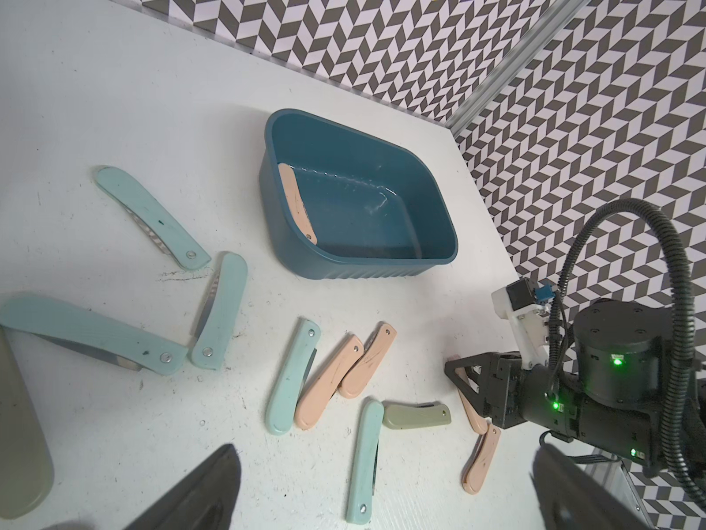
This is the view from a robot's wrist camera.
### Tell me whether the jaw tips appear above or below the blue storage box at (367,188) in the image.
below

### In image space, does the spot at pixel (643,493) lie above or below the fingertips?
below

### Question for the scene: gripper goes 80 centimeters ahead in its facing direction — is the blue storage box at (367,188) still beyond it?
nope

